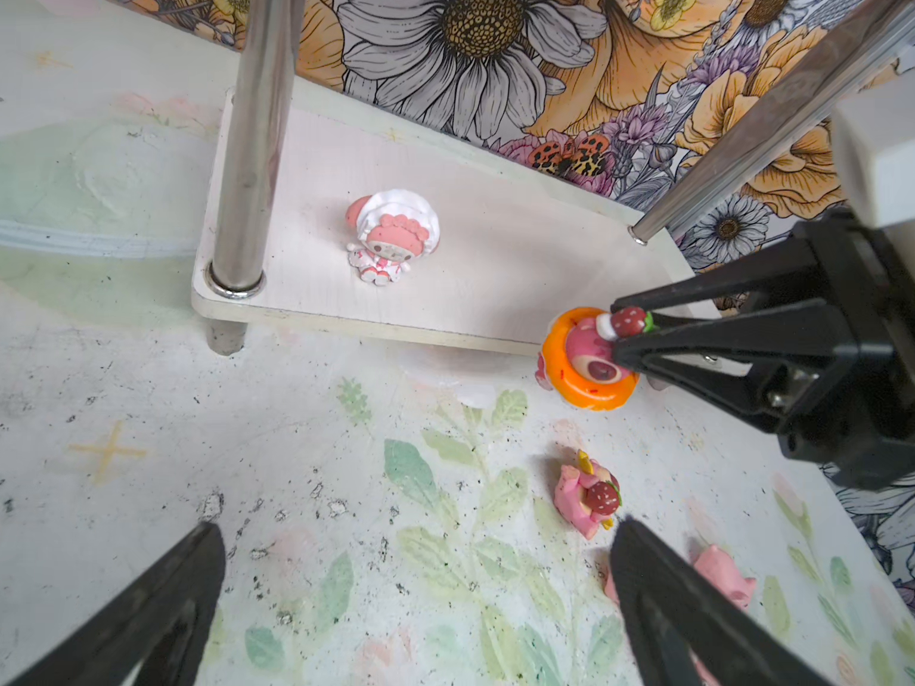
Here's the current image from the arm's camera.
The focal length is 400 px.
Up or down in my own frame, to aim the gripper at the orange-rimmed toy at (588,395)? down
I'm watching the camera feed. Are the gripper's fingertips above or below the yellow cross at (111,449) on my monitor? below
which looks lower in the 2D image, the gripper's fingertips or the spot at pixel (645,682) the spot at pixel (645,682)
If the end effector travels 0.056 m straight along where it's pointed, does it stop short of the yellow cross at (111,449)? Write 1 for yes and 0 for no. 1
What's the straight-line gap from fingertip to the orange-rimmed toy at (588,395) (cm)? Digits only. 15.0
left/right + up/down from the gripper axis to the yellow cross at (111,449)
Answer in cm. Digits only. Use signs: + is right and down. [-16.1, 6.6]
